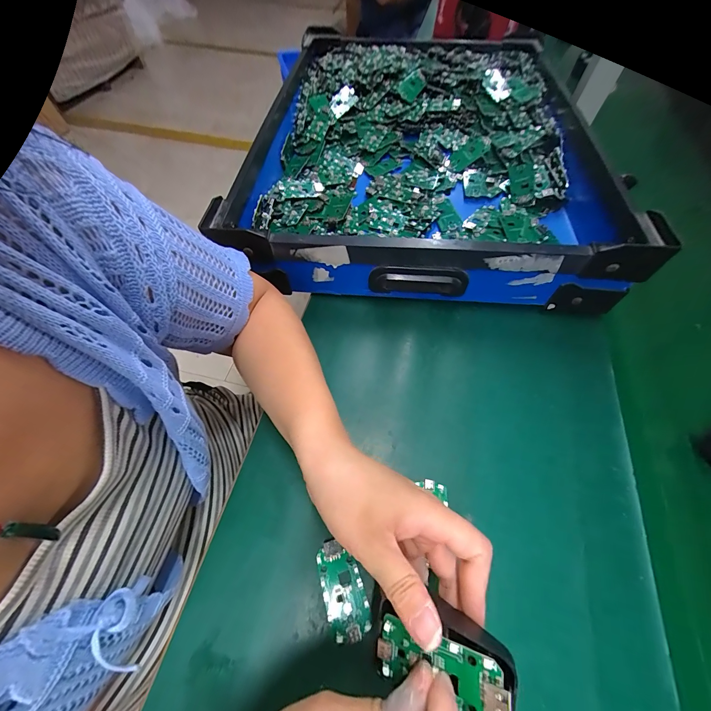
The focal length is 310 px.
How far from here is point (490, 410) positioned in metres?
0.317

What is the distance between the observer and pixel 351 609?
9.12 inches

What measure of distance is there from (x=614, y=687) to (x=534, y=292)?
0.328 meters

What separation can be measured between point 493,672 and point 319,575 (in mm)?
135

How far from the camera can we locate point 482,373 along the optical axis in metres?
0.336

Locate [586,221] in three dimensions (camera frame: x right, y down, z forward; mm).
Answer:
(328, -190, 442)

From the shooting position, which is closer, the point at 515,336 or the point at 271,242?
the point at 271,242

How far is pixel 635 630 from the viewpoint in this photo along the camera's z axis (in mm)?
230

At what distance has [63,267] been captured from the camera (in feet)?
0.501

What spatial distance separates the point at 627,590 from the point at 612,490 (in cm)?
7.5

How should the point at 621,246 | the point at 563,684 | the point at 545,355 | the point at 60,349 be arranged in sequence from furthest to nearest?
the point at 545,355 > the point at 621,246 > the point at 563,684 > the point at 60,349

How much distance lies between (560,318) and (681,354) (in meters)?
0.964

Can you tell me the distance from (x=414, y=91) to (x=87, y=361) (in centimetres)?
66.8

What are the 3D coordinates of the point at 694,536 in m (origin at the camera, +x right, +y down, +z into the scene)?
(0.824, 0.439, 0.757)

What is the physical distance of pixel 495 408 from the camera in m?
0.318

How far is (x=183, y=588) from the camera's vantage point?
0.283 m

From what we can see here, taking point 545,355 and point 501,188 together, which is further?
point 501,188

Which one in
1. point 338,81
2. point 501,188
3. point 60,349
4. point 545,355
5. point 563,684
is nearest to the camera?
point 60,349

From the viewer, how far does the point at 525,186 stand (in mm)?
451

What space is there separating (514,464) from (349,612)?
18.5 centimetres

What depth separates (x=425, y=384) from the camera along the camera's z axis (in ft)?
1.071

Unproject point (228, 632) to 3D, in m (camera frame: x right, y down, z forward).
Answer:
(-0.092, 0.200, 0.226)

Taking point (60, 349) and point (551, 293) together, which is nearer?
point (60, 349)
